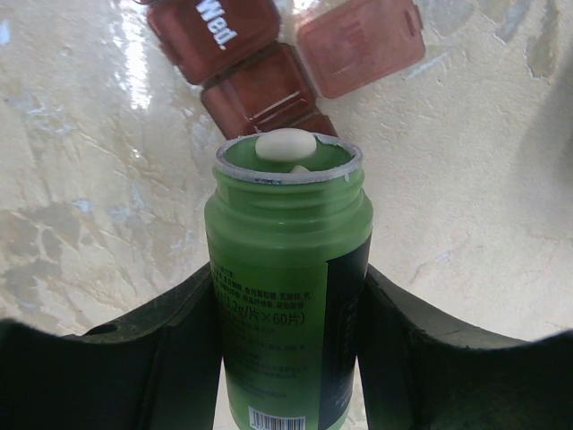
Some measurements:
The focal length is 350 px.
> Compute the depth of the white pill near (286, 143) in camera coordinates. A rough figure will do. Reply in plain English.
It's 4 in away.
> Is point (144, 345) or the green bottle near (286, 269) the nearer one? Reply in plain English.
Point (144, 345).
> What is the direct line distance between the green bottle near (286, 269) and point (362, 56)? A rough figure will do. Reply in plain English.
Roughly 3 in in a straight line.
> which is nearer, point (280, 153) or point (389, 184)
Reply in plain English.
point (280, 153)
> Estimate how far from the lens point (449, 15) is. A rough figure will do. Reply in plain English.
Roughly 6 in.
